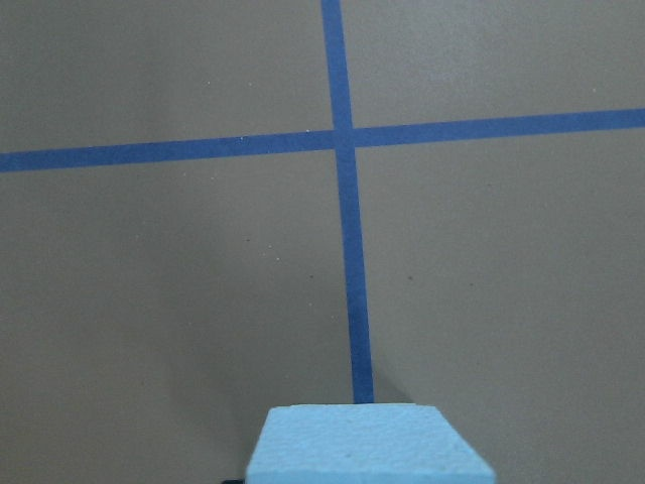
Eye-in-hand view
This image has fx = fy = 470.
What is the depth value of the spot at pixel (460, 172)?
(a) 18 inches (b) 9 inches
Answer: (b)
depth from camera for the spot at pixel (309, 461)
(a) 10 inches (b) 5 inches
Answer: (b)
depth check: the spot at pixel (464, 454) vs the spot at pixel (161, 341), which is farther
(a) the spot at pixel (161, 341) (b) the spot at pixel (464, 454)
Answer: (a)
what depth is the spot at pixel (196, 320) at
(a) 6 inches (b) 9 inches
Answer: (b)
